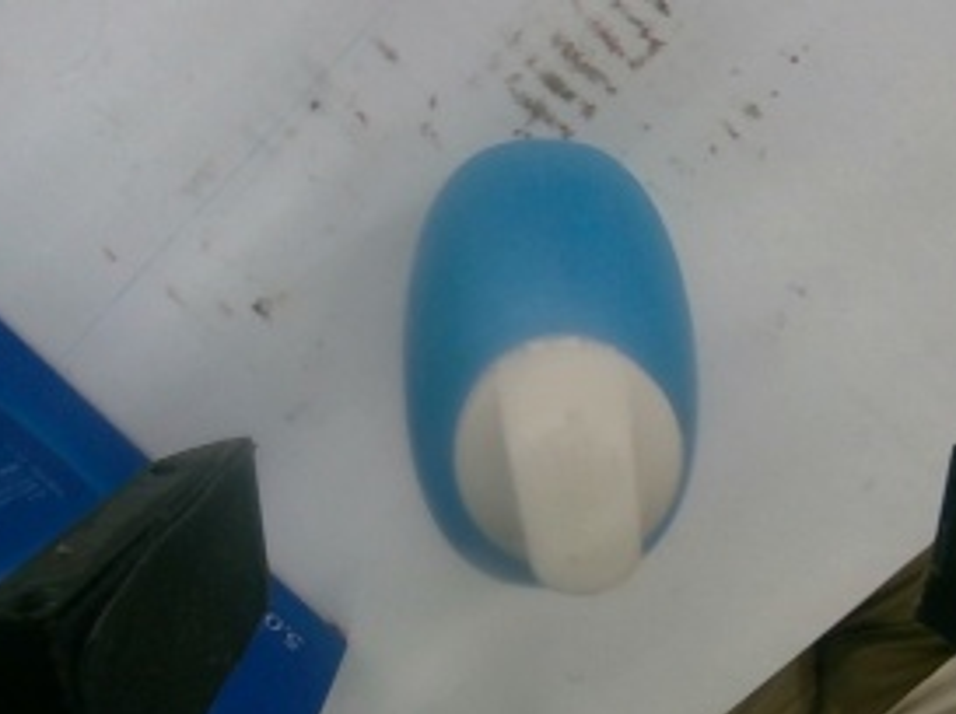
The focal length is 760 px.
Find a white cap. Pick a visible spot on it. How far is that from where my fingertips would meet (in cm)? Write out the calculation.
Where the fingertips would meet: pixel (583, 471), depth ≈ 11.4 cm
White cap: pixel (565, 428), depth ≈ 10.0 cm
Forward = object depth - fingertip depth = 10.0 - 11.4 = -1.4 cm
Right of the fingertips ≈ -0.3 cm
Down from the fingertips ≈ -0.6 cm
Total distance = √(forward² + right² + down²) = √((-1.4)² + (-0.3)² + (-0.6)²) = 1.6 cm
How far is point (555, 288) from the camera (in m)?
0.116
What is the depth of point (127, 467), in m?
0.281
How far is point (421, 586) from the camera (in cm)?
31.4
